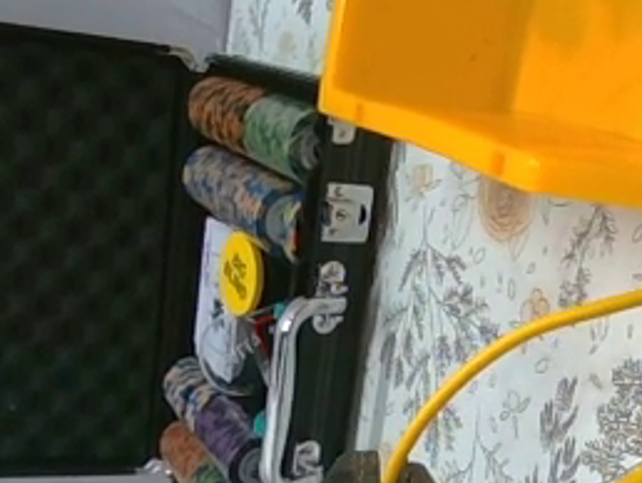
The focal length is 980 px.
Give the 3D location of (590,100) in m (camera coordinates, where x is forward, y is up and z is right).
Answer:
(0.350, 0.050, 0.097)

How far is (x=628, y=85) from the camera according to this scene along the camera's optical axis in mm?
333

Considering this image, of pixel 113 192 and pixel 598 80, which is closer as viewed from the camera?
pixel 598 80

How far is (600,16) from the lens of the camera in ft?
1.143

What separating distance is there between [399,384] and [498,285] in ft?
0.309

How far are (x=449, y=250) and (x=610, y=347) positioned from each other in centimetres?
11.5

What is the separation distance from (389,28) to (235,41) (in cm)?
34.9

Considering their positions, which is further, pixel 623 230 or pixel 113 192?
pixel 113 192

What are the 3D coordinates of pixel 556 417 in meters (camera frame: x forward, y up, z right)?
(0.361, -0.066, 0.089)

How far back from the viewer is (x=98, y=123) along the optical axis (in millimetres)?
653

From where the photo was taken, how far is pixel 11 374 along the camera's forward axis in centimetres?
66.8

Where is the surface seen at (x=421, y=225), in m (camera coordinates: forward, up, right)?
(0.460, 0.007, 0.048)

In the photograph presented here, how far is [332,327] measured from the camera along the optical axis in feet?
1.603

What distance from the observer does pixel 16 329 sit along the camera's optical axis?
663 millimetres

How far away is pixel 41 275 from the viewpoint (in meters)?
0.662

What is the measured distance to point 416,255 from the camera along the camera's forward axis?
0.461m

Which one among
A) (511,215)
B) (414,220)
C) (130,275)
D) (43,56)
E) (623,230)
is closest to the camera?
(623,230)

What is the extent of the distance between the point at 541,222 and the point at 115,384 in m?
0.408

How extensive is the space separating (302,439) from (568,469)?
16.9 centimetres

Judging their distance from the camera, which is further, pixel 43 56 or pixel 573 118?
pixel 43 56

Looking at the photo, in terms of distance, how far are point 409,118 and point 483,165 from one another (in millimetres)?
46

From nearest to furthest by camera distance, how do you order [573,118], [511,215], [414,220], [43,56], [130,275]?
[573,118], [511,215], [414,220], [43,56], [130,275]

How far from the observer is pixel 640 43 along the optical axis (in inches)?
12.93
